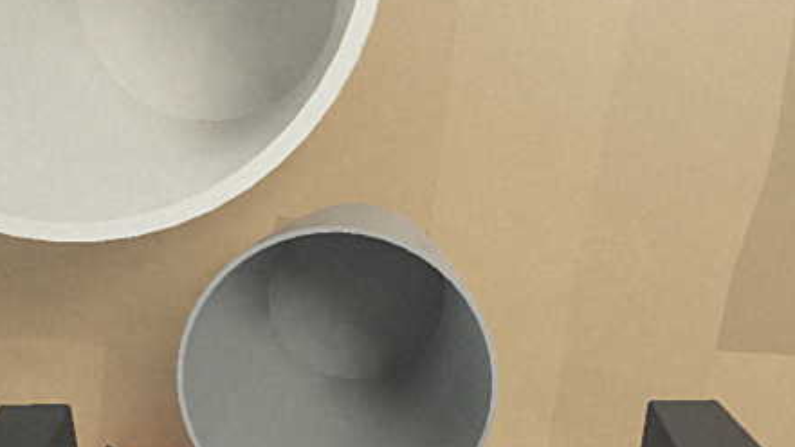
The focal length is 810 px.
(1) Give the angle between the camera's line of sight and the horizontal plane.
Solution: 80 degrees
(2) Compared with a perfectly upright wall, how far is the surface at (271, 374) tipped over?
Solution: 6 degrees
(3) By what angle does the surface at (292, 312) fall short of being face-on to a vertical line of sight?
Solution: 0 degrees
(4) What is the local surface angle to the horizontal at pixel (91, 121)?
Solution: 81 degrees
